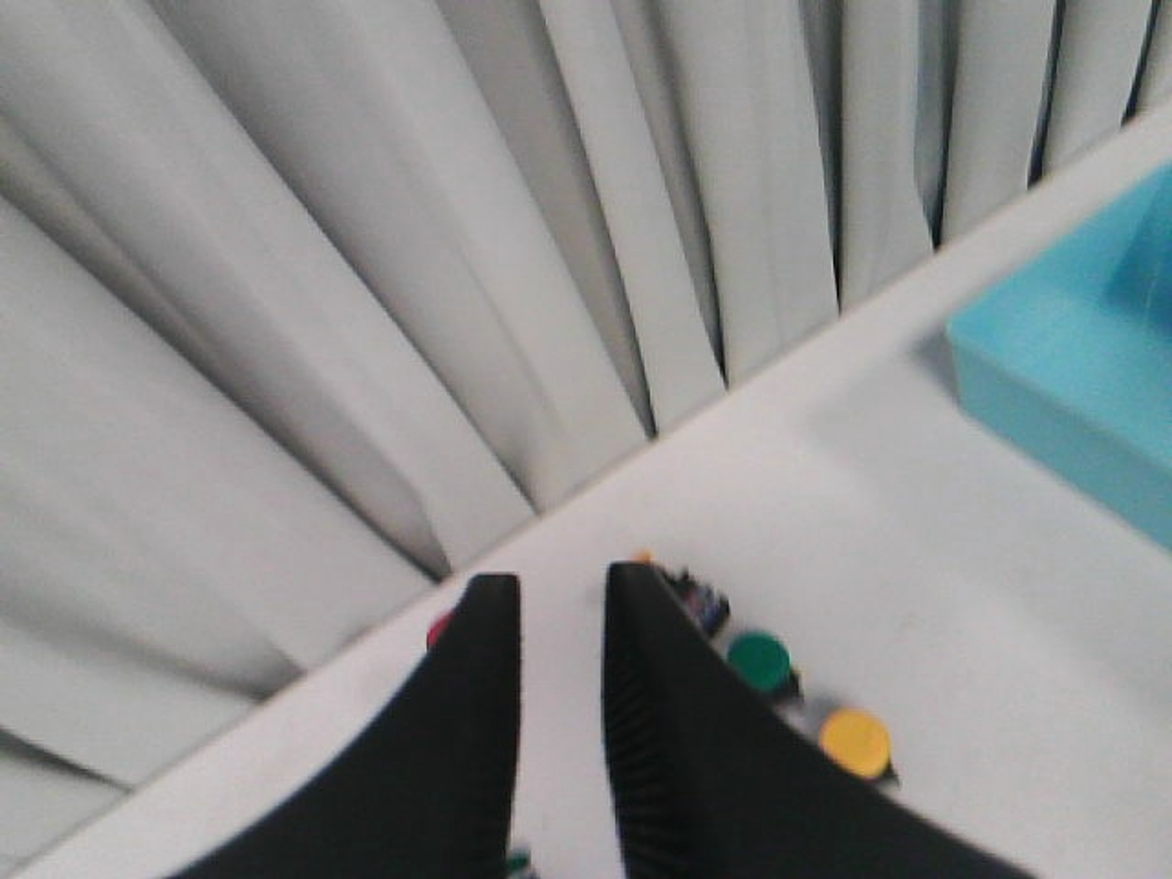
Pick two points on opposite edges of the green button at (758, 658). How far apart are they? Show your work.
Physical size ≈ 3.8 cm
Edges: (737, 637), (783, 682)
Apparent size = √((783 - 737)² + (682 - 637)²) = 64 px
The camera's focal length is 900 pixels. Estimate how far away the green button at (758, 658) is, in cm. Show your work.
Distance = focal length · physical size / apparent size = 900 · 3.8 / 64 = 53.4 cm
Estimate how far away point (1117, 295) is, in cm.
72.6
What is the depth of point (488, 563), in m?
0.76
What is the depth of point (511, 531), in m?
0.77
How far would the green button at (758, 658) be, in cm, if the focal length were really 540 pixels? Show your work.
Distance = focal length · physical size / apparent size = 540 · 3.8 / 64 = 32.1 cm
